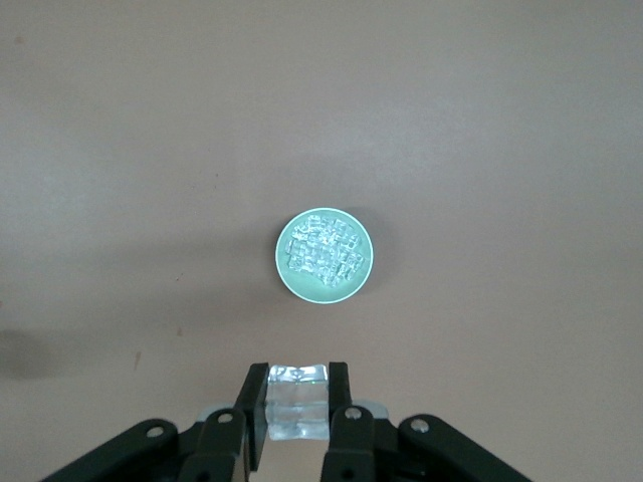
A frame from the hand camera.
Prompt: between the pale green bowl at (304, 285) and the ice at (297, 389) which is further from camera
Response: The pale green bowl

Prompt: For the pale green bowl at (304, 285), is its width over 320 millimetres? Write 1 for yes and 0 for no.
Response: 0

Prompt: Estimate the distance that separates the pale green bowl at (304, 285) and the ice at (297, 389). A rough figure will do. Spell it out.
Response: Four hundred twenty-six millimetres

